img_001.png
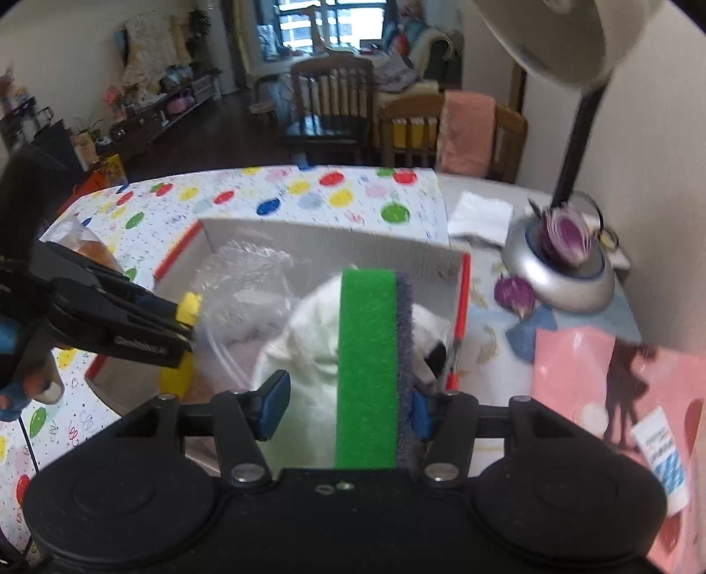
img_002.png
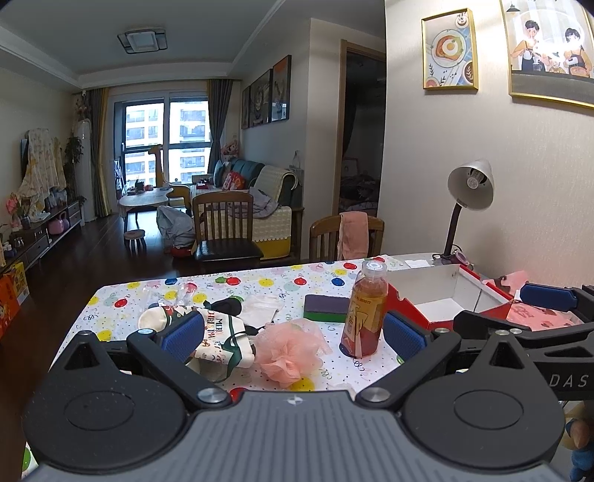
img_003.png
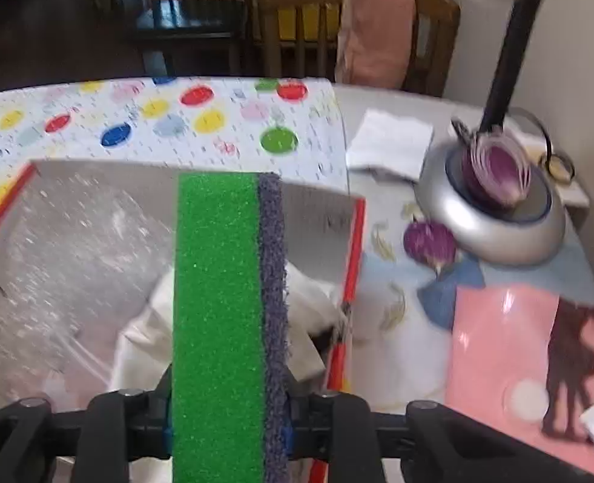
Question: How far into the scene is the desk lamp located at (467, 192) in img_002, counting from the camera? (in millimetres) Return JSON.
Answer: {"value_mm": 672}

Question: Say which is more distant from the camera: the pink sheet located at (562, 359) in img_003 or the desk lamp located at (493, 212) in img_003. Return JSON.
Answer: {"value": "desk lamp"}

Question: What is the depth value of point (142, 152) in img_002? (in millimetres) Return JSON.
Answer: {"value_mm": 4355}

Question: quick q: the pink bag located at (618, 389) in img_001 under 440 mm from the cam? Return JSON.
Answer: {"value": true}

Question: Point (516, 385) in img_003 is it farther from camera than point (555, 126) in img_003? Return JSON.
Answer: {"value": false}

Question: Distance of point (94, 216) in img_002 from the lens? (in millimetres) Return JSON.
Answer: {"value_mm": 3924}

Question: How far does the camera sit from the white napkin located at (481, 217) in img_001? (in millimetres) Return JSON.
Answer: {"value_mm": 454}

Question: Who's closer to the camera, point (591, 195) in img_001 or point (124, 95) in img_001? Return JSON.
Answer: {"value": "point (591, 195) in img_001"}

